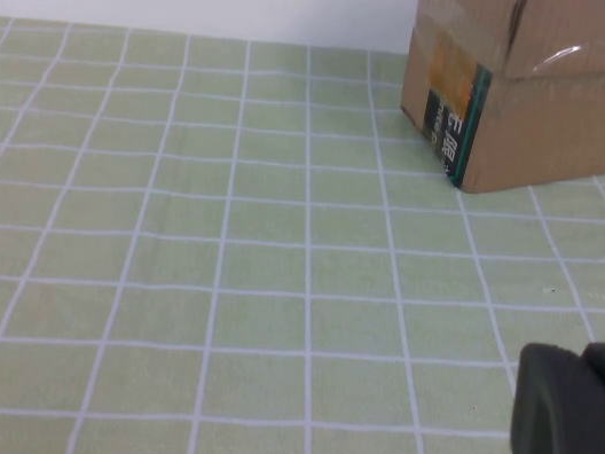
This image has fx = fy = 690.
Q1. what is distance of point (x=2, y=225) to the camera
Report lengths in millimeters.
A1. Roughly 397 millimeters from the viewpoint.

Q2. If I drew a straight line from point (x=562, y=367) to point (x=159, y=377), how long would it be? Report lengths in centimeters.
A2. Approximately 24.9 centimeters.

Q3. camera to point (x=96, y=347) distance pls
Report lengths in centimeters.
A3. It's roughly 33.2 centimeters from the lens.

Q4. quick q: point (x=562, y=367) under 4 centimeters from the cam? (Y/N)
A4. N

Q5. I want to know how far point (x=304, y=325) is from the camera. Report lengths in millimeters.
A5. Estimated at 352 millimeters.

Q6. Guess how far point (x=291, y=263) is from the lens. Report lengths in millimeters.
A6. Looks like 388 millimeters.

